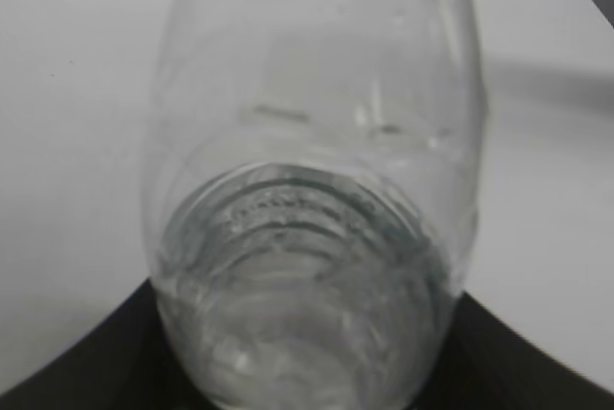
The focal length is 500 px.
Estimate how far the bottle at pixel column 313, row 147 sits to the left or right of the gripper tips. [meters] Leave out the unit. Count right as positive.
0.010
Guess how far the bottle at pixel column 313, row 147 is from the lens. [meters] Leave out the unit.
0.267
